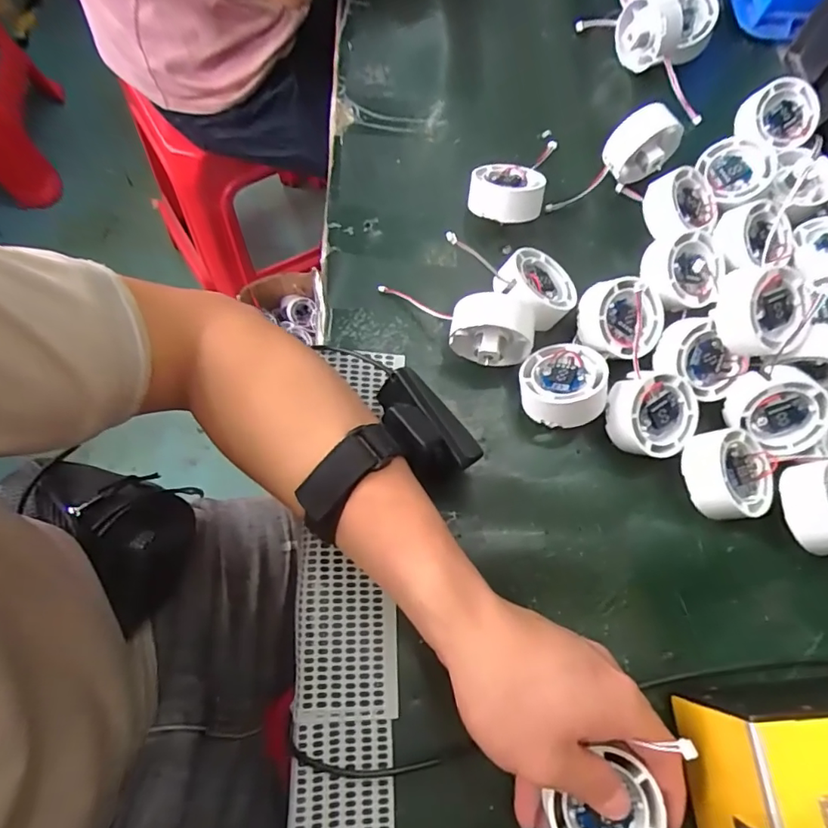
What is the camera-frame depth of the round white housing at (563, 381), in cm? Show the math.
Edge pixels: (519, 386), (608, 386)
True size across the view ~ 5.8 cm
Size in the image = 608 - 519 = 89 px
Focal length ~ 520 px
Distance = focal length * true size / size in the image = 520 * 5.8 / 89 = 33.9 cm
